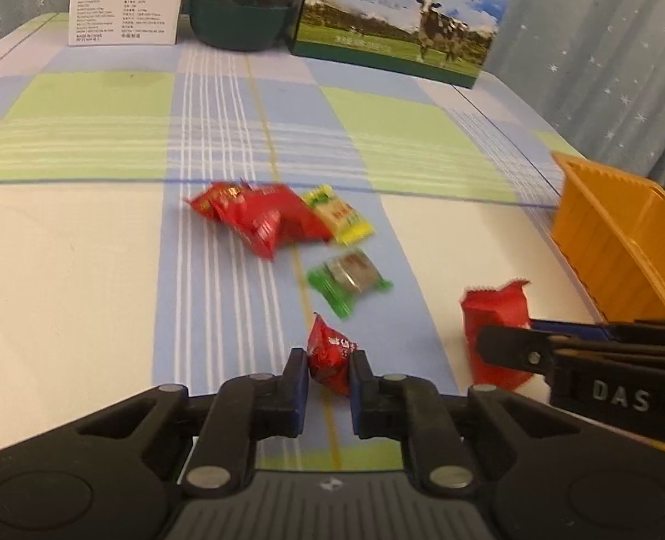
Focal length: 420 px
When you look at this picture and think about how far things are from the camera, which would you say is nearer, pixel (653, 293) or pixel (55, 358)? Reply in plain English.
I'd say pixel (55, 358).
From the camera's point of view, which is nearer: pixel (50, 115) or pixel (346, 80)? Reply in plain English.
Looks like pixel (50, 115).
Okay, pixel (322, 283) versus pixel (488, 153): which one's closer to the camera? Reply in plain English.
The closer one is pixel (322, 283).
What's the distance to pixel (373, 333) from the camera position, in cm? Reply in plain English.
The depth is 21.2cm.
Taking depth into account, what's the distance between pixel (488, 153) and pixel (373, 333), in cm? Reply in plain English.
I'd say 28.0cm.
